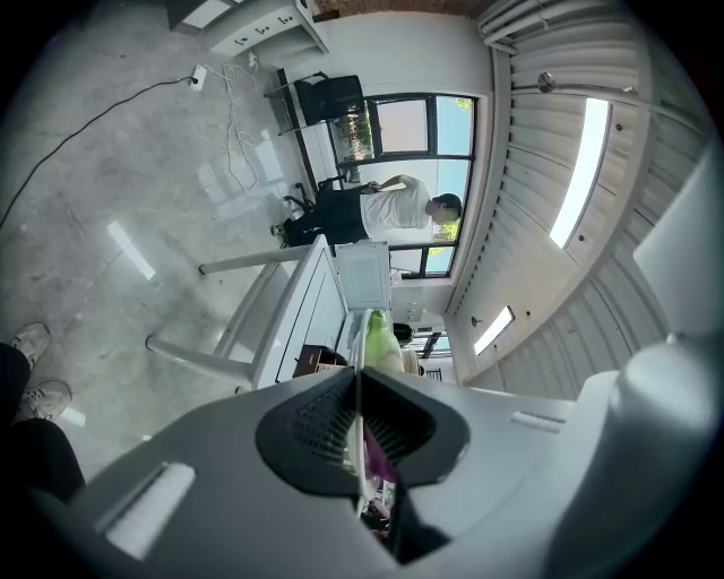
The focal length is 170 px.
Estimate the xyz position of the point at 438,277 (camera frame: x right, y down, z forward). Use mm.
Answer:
(1890, -219, 3863)

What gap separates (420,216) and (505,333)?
2.36 m

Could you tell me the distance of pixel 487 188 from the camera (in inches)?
80.76

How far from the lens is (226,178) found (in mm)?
903

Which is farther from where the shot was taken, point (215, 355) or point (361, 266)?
point (361, 266)

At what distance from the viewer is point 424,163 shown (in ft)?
7.38

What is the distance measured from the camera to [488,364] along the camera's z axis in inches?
88.77

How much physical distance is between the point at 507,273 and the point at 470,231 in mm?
1011

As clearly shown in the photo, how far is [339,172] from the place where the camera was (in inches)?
96.91

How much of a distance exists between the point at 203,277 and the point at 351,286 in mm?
875

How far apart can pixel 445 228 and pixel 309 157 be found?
2678mm

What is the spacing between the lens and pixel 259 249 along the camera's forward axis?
129.0 cm

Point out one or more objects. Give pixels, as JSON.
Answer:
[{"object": "eggplant", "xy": [380, 346]}, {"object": "plate", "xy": [359, 336]}]

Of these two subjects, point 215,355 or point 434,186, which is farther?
point 434,186

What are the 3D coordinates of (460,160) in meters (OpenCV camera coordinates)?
(1.608, -2.013, 2.092)

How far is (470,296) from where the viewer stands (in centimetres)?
342.9

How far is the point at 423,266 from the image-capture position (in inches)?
146.23

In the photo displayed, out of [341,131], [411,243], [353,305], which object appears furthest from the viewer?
[411,243]
